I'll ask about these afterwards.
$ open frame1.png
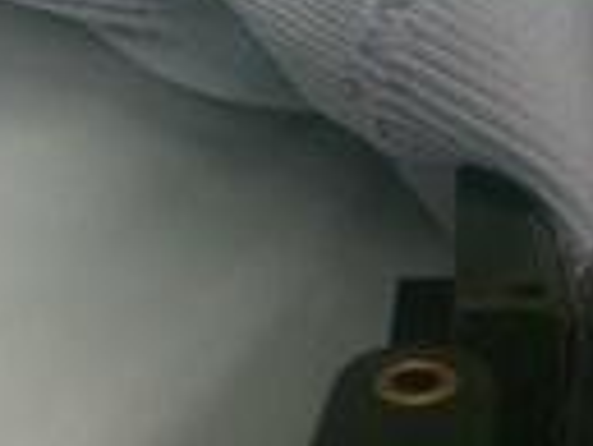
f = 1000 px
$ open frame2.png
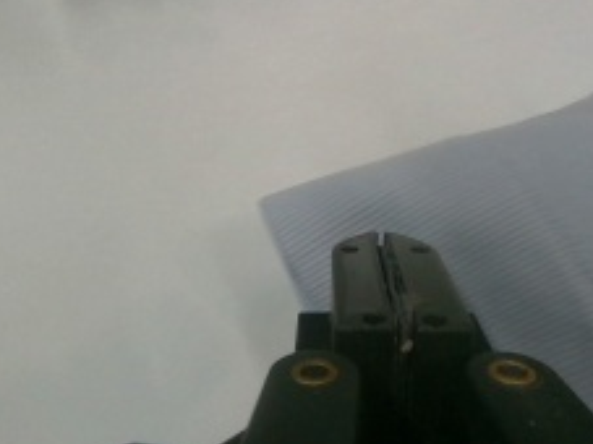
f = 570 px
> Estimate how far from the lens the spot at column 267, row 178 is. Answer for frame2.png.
196 mm
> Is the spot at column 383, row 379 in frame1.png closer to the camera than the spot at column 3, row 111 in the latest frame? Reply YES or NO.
YES
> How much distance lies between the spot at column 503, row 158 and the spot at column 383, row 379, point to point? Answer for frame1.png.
31 mm
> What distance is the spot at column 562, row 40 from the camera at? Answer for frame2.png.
213 mm
